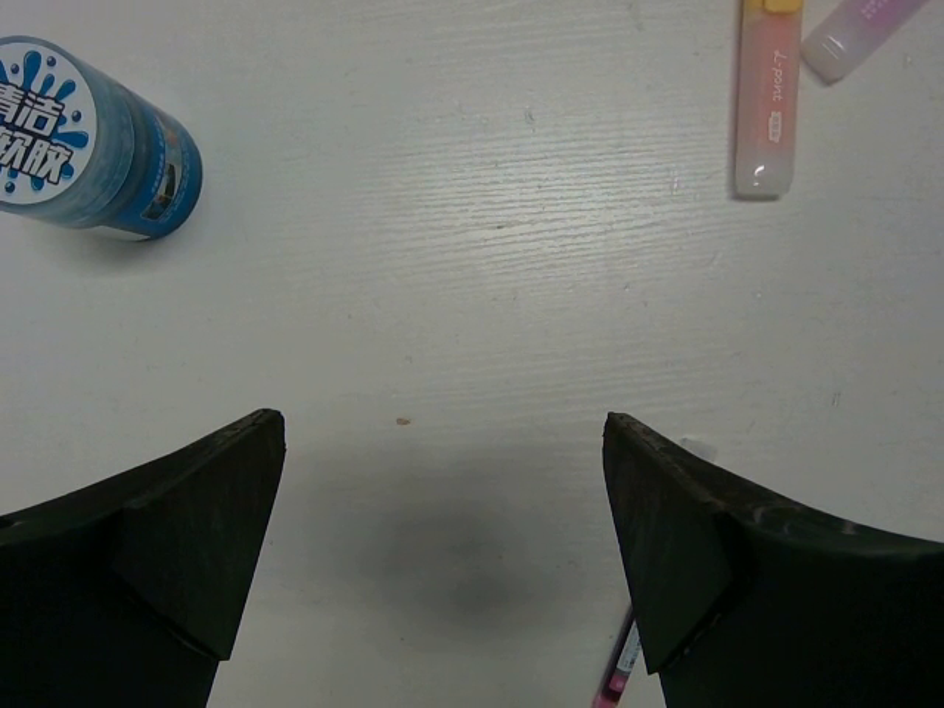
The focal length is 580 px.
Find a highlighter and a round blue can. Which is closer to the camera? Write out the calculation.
Highlighter: at (772, 25), depth ≈ 24.2 cm
Round blue can: at (93, 155), depth ≈ 20.7 cm
Depths: 20.7 < 24.2
Closer: round blue can
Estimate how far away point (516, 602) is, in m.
0.276
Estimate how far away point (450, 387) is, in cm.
27.2
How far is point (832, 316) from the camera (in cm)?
25.9
